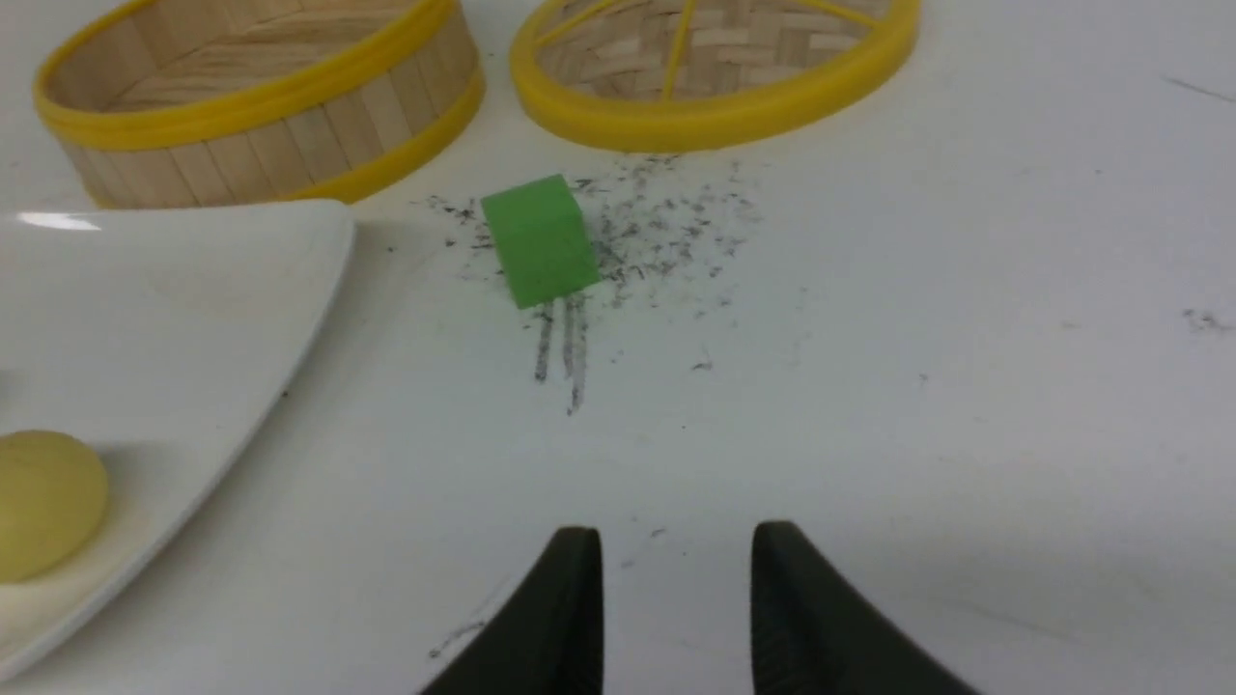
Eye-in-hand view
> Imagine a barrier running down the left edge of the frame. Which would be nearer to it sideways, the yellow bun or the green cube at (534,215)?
the yellow bun
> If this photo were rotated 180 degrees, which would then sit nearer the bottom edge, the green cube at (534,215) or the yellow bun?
the green cube
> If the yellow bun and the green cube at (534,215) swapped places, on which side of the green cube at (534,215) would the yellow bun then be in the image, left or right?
right
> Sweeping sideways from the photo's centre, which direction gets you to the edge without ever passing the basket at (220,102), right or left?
right
